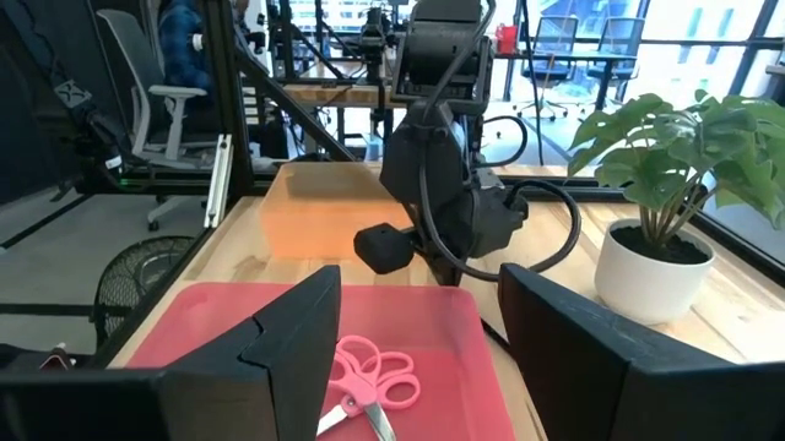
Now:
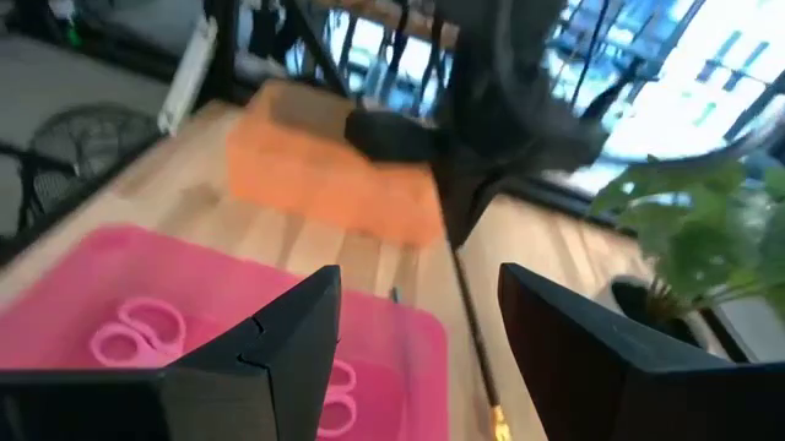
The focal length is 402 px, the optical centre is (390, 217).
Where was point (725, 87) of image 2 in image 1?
[708, 61]
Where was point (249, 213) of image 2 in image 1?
[292, 267]
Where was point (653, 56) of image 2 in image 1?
[623, 56]
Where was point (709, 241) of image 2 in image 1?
[661, 158]
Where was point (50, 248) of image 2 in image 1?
[147, 326]
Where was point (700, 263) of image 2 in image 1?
[660, 178]
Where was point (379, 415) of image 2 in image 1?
[440, 386]
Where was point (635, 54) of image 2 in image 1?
[606, 59]
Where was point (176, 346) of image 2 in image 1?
hidden
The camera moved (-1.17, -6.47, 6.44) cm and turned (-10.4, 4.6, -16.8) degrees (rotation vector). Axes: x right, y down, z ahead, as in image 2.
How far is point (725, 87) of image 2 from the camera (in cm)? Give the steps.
Same point in image 1: (708, 61)
Lens distortion: small
Corrected for the turn = (708, 61) rotated by (10.4, -4.6, 16.8) degrees = (719, 83)
Disparity in x = 719 - 725 = -6 px, too small to triangulate
Depth: about 372.6 cm
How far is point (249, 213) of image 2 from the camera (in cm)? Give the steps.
Same point in image 1: (292, 267)
Lens distortion: small
Corrected for the turn = (292, 267) rotated by (10.4, -4.6, 16.8) degrees = (258, 159)
Disparity in y = 159 - 213 = -54 px
Pixels from centre = 159 - 217 = -58 px
Depth = (focal length * move down - pixels from centre * move ahead) / disparity = (402 * (-6.47) - (-58) * 6.44) / (-54) = (-2600.94 - (-373.52)) / (-54) = -2227.42 / (-54) = 41.2 cm
